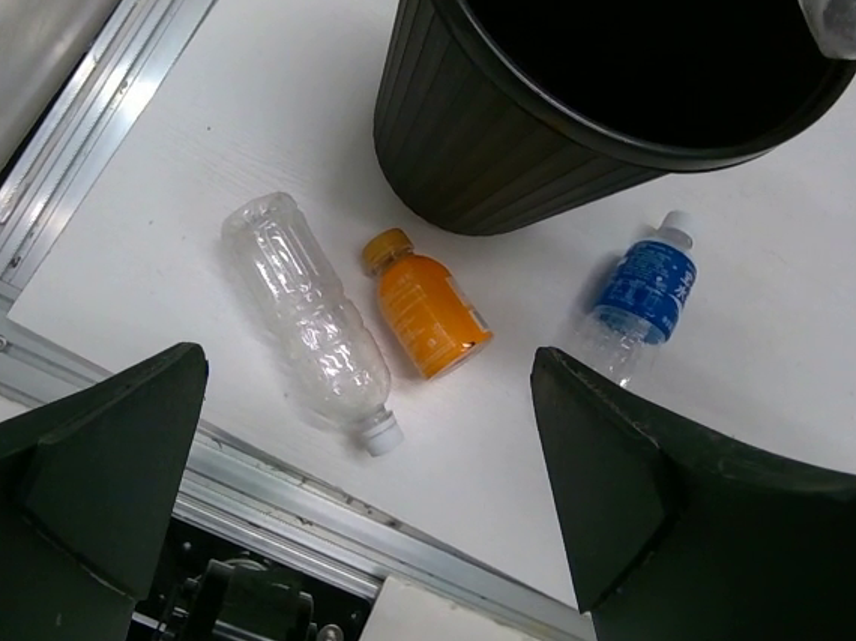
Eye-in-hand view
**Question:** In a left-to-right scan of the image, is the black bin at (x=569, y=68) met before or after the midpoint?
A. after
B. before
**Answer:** A

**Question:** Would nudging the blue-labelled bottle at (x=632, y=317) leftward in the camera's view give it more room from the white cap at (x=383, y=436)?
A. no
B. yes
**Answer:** A

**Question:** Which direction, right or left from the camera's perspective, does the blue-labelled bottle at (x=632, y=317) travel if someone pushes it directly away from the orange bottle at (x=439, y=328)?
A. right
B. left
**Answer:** A

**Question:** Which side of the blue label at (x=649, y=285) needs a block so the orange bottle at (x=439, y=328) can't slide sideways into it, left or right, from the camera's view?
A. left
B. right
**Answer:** A

